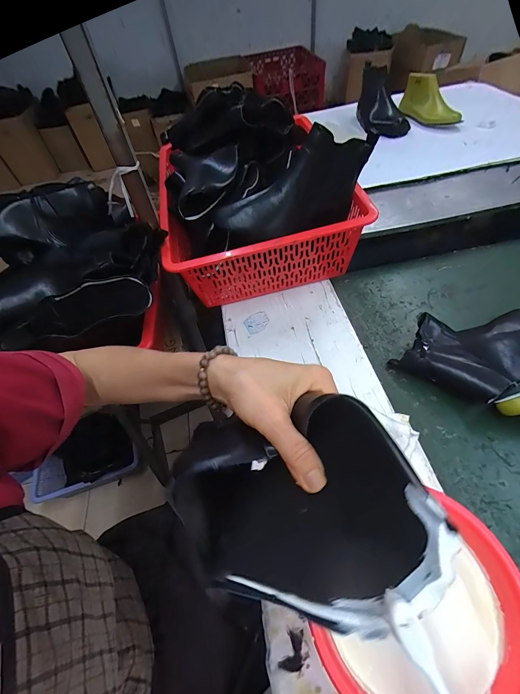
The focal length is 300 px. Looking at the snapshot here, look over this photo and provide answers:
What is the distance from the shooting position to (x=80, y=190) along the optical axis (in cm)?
57.1

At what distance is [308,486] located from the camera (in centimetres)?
22.2

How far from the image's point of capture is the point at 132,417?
1.102 metres

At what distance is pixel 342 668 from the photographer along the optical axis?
25.8 centimetres

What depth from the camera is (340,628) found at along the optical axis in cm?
17.4

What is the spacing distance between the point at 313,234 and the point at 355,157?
0.130 metres

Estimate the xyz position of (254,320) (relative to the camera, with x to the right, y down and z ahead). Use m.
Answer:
(-0.012, -0.053, 0.597)

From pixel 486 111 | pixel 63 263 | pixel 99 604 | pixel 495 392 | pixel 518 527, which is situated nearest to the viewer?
pixel 99 604

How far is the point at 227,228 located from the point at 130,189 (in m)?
0.198

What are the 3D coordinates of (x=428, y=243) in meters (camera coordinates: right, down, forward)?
(0.635, -0.387, 1.135)

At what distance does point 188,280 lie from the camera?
1.774ft

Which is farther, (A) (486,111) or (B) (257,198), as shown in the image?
(A) (486,111)

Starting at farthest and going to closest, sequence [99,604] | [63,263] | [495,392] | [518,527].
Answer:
[63,263] > [495,392] > [518,527] > [99,604]

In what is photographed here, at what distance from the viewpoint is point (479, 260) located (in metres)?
0.698

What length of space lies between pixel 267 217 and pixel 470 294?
45.9 cm

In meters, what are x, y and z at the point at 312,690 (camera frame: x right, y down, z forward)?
(0.052, 0.337, 0.297)

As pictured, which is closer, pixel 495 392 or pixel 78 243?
pixel 495 392

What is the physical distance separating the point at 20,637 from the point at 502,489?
1.711ft

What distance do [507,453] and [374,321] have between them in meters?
0.298

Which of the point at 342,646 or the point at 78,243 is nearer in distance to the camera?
the point at 342,646

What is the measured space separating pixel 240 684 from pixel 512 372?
1.887 ft

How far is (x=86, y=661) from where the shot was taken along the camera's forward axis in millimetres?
197

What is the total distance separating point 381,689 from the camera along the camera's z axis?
0.267 m
